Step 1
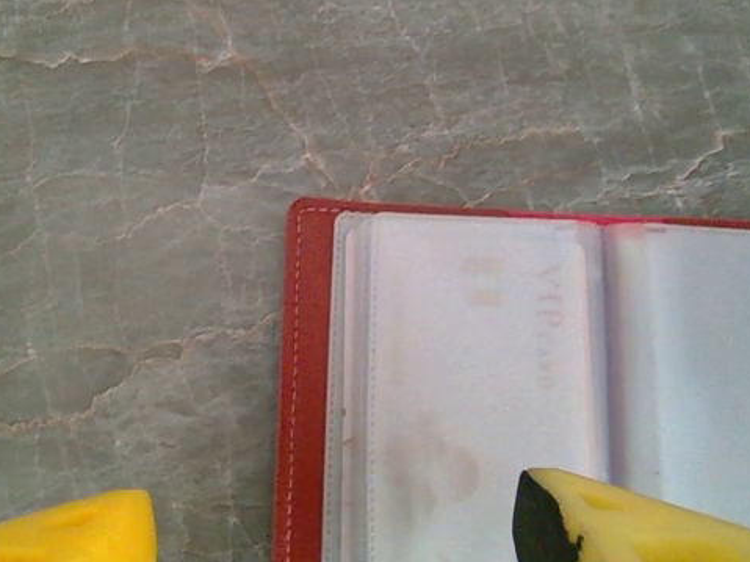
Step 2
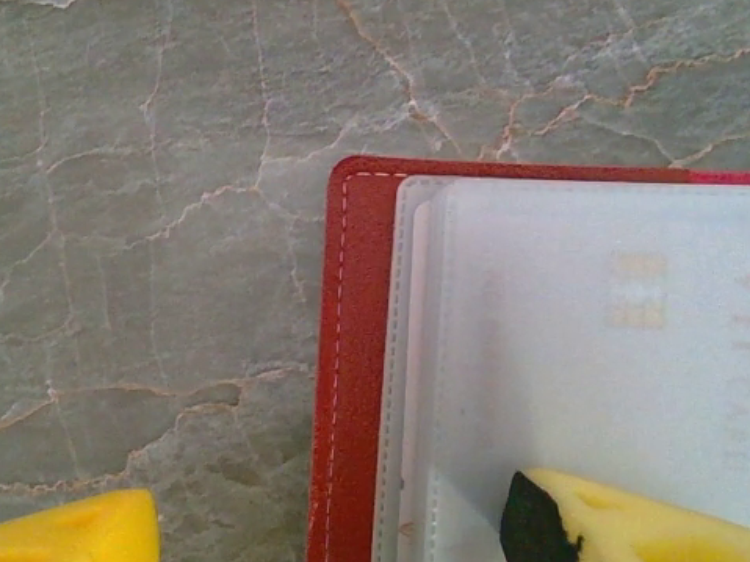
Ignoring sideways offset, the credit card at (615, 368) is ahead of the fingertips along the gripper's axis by 0.007 m.
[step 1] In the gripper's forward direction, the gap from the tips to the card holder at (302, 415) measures 0.052 m.
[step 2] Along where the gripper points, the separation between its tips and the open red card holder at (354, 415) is 0.017 m.
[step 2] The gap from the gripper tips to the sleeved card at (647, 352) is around 0.052 m.
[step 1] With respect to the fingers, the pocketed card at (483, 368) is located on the right.
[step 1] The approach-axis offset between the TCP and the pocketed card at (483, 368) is 0.054 m.
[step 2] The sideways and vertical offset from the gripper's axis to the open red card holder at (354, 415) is 0.004 m to the right and 0.003 m up.
